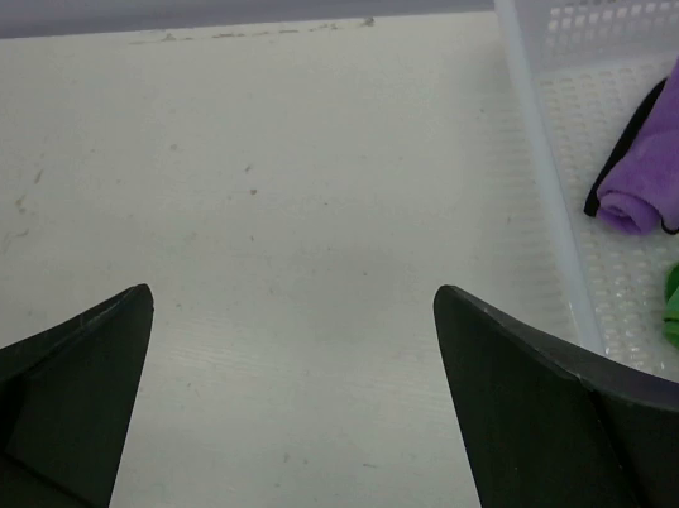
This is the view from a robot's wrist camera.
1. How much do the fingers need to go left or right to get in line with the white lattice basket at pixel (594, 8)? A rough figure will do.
24 cm right
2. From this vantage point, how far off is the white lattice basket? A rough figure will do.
~40 cm
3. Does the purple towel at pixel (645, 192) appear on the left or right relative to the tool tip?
right
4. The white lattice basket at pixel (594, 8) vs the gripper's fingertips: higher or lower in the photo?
higher
